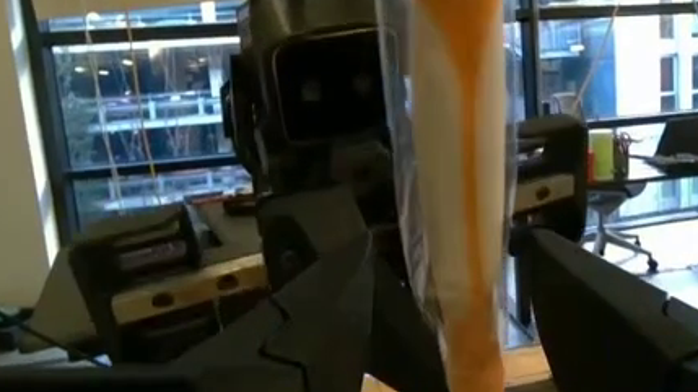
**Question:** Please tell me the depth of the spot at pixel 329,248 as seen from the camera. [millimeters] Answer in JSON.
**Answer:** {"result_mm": 161}

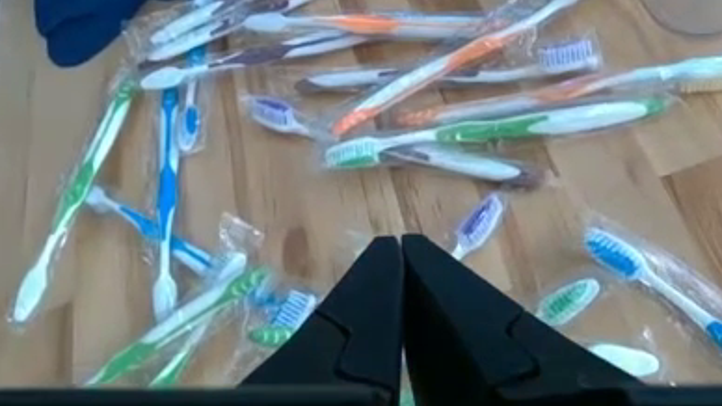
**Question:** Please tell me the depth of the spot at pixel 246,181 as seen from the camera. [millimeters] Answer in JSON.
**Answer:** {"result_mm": 383}

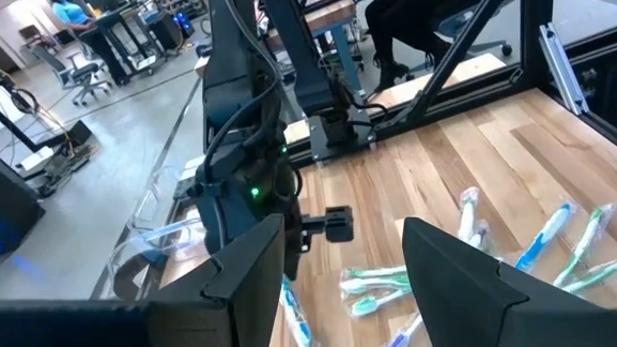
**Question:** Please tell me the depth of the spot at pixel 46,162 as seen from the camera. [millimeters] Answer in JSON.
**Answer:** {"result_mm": 3644}

